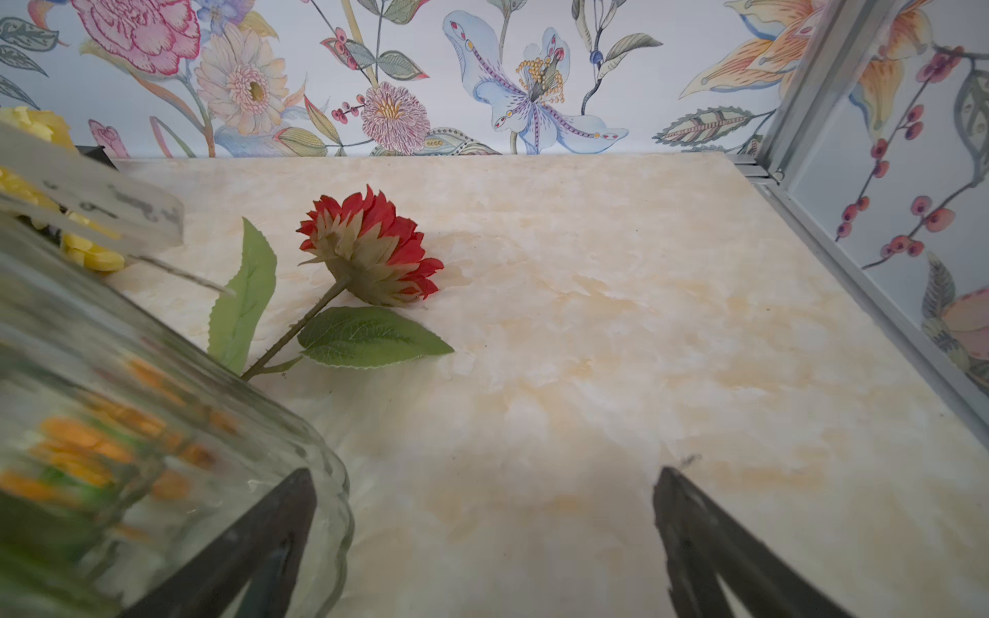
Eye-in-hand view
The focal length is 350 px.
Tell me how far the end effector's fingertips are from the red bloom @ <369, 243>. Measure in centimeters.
15.9

